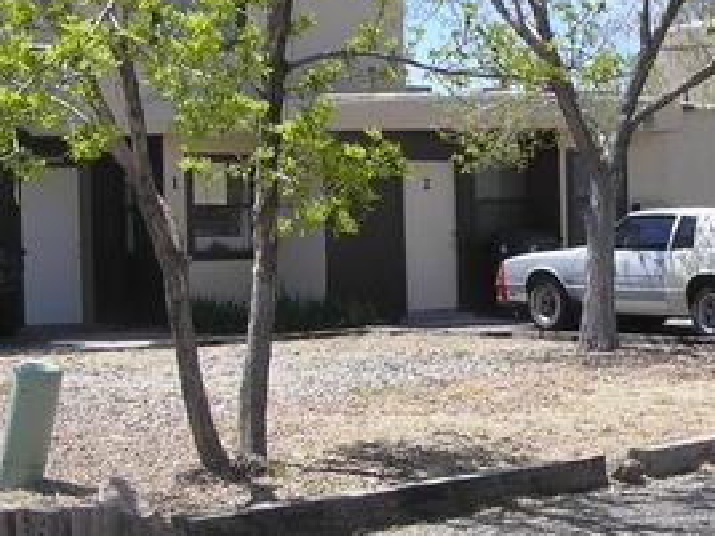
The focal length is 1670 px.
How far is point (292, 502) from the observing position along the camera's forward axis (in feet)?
27.5

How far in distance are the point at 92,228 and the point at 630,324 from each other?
7.00 m

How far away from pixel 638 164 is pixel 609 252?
740 centimetres

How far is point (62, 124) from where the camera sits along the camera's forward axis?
9.69 meters

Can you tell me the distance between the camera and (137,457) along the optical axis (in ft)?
34.1

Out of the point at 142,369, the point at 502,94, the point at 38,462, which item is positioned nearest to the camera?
the point at 38,462

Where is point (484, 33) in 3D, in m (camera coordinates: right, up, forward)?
(0.82, 1.51, 10.75)

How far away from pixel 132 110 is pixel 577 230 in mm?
14811

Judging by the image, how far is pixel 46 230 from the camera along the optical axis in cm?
2161

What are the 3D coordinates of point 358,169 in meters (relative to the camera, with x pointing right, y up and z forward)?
(0.01, 0.55, 9.30)

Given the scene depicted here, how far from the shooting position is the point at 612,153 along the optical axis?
16621mm

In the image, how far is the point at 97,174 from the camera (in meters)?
21.8

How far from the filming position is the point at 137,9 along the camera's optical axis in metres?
8.60

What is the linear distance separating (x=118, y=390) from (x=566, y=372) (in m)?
3.89

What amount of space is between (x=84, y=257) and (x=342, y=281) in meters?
3.30

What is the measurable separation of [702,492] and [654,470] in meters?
0.56

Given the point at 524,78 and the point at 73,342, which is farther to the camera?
the point at 73,342

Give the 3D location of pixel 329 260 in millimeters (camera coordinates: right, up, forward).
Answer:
(-354, 102, 21841)

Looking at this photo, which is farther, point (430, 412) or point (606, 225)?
point (606, 225)

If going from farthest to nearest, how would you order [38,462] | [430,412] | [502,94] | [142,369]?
[502,94], [142,369], [430,412], [38,462]

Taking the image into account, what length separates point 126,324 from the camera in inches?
848

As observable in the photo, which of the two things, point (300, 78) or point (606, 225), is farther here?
point (606, 225)

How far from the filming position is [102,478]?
9765 mm
